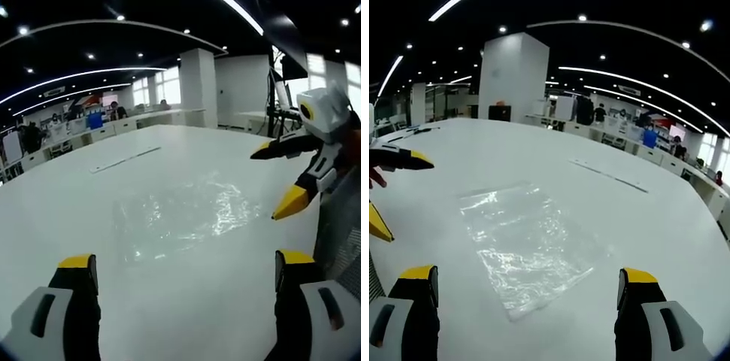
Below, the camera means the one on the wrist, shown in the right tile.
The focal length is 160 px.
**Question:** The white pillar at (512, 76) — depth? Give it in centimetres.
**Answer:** 227.0 cm

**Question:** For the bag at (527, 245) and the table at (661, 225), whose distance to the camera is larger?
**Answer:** The table

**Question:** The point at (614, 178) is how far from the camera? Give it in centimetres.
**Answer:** 49.6 cm

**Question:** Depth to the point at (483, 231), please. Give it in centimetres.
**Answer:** 20.6 cm

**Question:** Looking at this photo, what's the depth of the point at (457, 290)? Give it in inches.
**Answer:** 4.6 in

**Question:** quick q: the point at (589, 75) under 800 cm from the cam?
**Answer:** Yes

